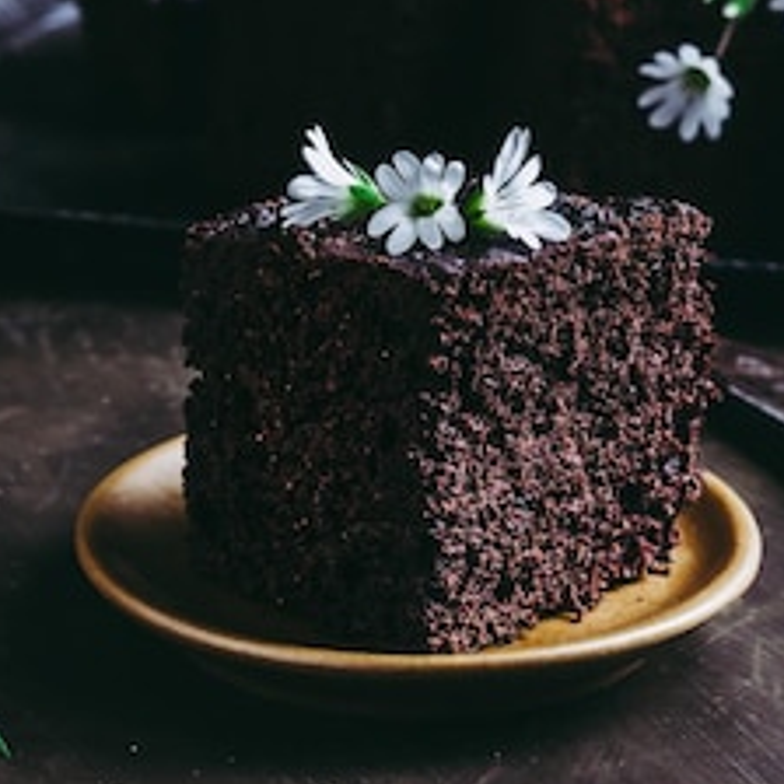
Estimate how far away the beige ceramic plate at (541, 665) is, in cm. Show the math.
Endpoints: (71, 540), (757, 579)
Actual size ≈ 9.9 cm
Apparent size = sqrt((757 - 71)^2 + (579 - 540)^2) = 687 px
Focal length ≈ 5220 px
Distance from the camera = focal length * actual size / apparent size = 5220 * 9.9 / 687 = 75.2 cm
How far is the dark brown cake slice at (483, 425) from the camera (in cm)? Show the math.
Endpoints: (184, 425), (703, 425)
Actual size ≈ 7.6 cm
Apparent size = 703 - 184 = 519 px
Distance from the camera = focal length * actual size / apparent size = 5220 * 7.6 / 519 = 76.4 cm
